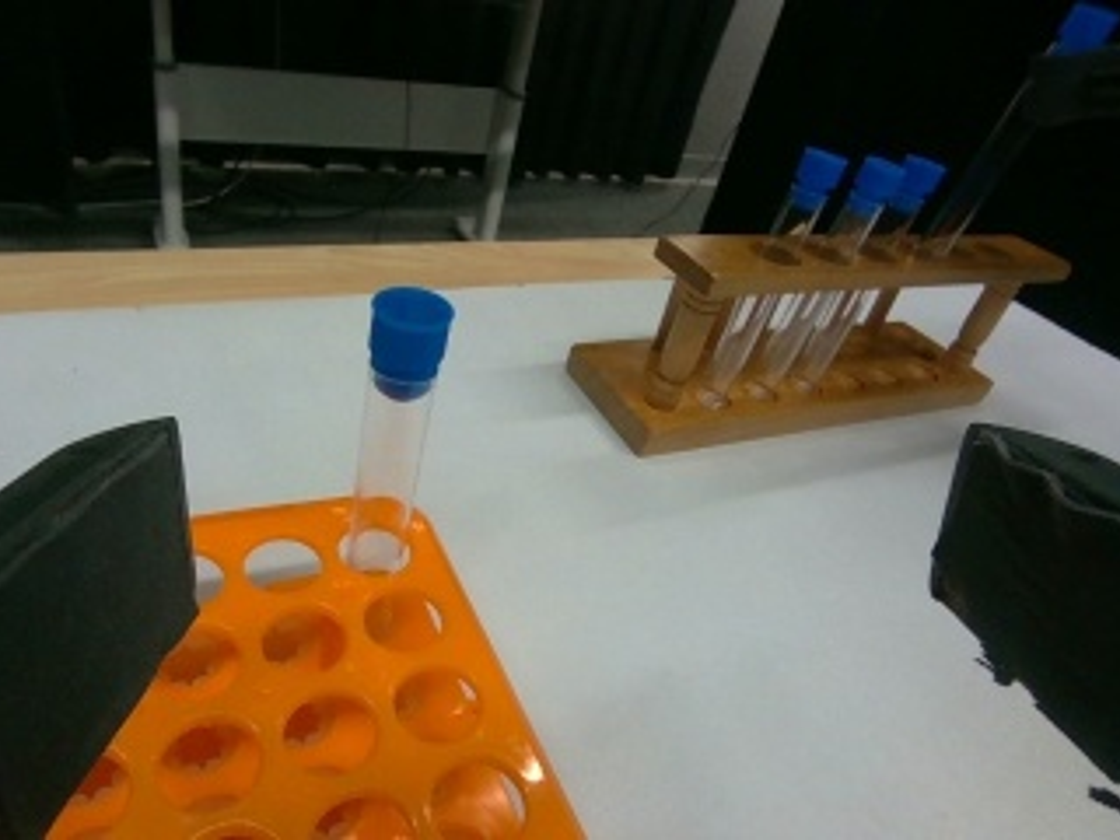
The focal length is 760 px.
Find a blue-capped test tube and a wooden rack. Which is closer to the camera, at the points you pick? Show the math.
Blue-capped test tube: at (411, 309), depth ≈ 15.2 cm
Wooden rack: at (894, 376), depth ≈ 40.2 cm
Comparison: 15.2 < 40.2
Answer: blue-capped test tube
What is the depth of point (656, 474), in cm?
31.7
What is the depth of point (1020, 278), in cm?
36.4
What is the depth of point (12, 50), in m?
1.328
